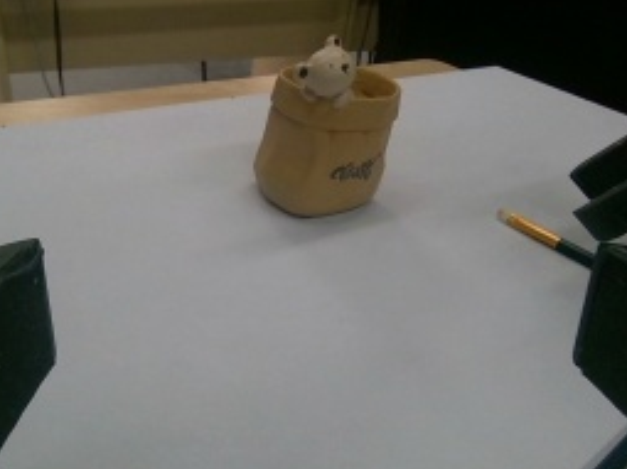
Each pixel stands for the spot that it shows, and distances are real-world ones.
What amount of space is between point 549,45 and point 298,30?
972 millimetres

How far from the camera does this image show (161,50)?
1.64 meters

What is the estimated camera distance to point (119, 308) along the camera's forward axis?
0.801 ft

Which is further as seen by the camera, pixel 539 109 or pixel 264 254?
pixel 539 109

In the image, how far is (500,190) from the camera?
1.370 ft

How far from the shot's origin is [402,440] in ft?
0.70

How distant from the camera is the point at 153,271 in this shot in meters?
0.27

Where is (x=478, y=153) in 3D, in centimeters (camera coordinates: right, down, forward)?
(13.8, -6.8, 47.2)

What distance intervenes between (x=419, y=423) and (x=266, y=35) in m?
1.80

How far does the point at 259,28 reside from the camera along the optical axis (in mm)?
1807

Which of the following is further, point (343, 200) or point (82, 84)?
point (82, 84)

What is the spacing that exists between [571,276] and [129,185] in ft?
0.92

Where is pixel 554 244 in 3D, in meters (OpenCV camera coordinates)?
(0.152, 0.007, 0.356)

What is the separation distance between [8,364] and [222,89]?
20.77 inches

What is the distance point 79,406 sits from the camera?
0.20 meters

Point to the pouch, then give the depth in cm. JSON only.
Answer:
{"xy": [323, 143], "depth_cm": 31.2}

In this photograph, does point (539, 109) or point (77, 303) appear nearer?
point (77, 303)

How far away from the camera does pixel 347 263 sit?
0.31 meters
